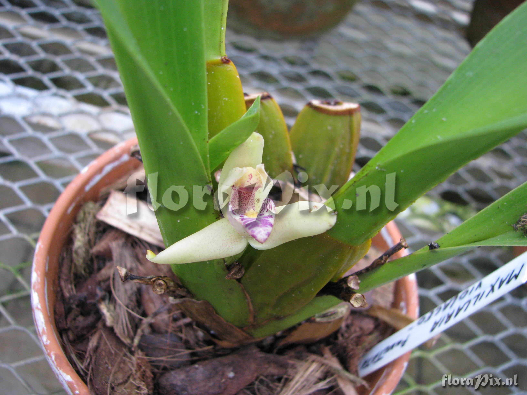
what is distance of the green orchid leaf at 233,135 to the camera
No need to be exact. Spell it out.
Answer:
one hundred eighty millimetres
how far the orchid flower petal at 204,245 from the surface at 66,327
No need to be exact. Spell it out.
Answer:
one hundred thirty-one millimetres
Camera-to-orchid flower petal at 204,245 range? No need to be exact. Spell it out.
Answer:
one hundred seventy-nine millimetres
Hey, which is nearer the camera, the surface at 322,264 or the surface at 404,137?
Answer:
the surface at 404,137
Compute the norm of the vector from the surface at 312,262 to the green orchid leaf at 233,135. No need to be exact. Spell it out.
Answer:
sixty-three millimetres
